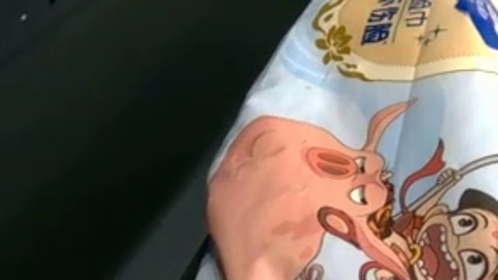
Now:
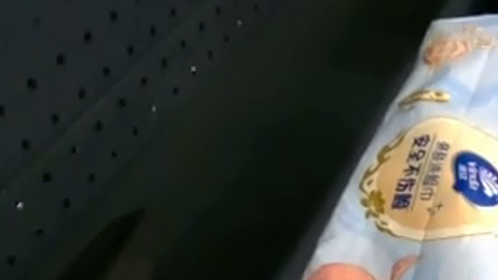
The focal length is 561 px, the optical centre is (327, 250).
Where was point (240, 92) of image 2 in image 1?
[134, 9]
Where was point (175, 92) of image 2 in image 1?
[51, 1]
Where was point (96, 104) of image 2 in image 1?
out of view
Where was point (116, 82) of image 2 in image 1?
out of view
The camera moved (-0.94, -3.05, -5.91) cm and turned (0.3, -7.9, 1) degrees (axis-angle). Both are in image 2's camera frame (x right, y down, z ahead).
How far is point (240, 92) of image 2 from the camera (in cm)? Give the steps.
In image 1: (134, 9)
Lens distortion: small
With the camera's turn undone = (134, 9) rotated by (-0.3, 7.9, -1) degrees = (213, 24)
Parallax in y = 24 - 92 = -68 px
Pixels from centre = 24 - 250 = -226 px
Depth = (focal length * move down - pixels from centre * move ahead) / parallax = (561 * (-3.05) - (-226) * (-5.91)) / (-68) = (-1711.05 - 1335.66) / (-68) = -3046.71 / (-68) = 44.8 cm
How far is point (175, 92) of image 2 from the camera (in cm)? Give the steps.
In image 1: (51, 1)
Lens distortion: small
With the camera's turn undone = (51, 1) rotated by (-0.3, 7.9, -1) degrees = (138, 22)
Parallax in y = 22 - 92 = -70 px
Pixels from centre = 22 - 250 = -228 px
Depth = (focal length * move down - pixels from centre * move ahead) / parallax = (561 * (-3.05) - (-228) * (-5.91)) / (-70) = (-1711.05 - 1347.48) / (-70) = -3058.53 / (-70) = 43.7 cm
